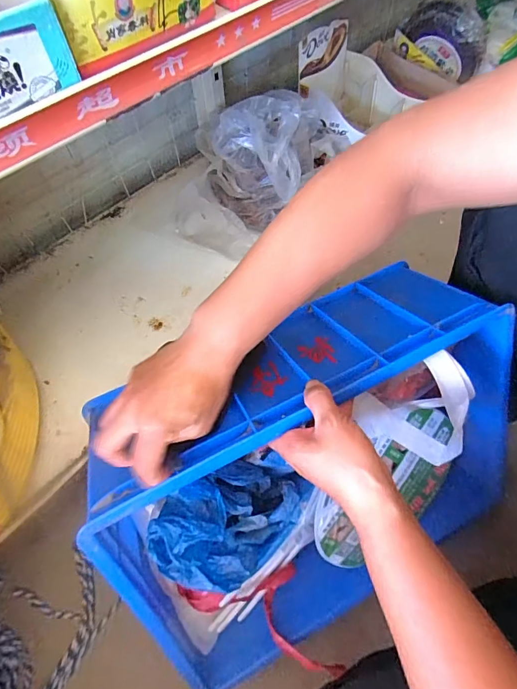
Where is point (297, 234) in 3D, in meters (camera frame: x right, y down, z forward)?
(0.031, -0.090, 0.300)

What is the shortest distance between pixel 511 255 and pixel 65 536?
742mm

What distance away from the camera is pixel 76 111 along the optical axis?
309 mm

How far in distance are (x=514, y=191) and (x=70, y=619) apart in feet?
2.475

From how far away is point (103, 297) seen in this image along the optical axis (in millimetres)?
692

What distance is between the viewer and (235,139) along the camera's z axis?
61.8 centimetres

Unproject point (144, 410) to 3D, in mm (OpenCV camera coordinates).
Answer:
(-84, 44, 306)

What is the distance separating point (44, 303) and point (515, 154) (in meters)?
0.703

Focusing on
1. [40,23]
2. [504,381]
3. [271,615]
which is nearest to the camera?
[40,23]

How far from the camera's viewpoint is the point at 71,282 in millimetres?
703

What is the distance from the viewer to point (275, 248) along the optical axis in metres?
0.304

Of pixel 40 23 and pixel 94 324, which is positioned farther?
pixel 94 324

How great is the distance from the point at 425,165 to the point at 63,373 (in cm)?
59.2

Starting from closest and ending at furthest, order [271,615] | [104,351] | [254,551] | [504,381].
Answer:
1. [254,551]
2. [504,381]
3. [271,615]
4. [104,351]

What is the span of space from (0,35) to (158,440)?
1.005ft

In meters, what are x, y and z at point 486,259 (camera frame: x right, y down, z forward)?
(0.266, -0.105, 0.448)

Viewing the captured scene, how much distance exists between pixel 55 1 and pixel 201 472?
383 millimetres

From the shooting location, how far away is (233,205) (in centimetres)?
71.3

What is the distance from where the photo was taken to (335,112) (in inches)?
26.75

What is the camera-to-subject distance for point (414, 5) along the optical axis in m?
0.913

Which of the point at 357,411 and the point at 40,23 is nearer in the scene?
the point at 40,23

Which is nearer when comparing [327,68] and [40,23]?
[40,23]

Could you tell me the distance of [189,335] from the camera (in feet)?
1.067
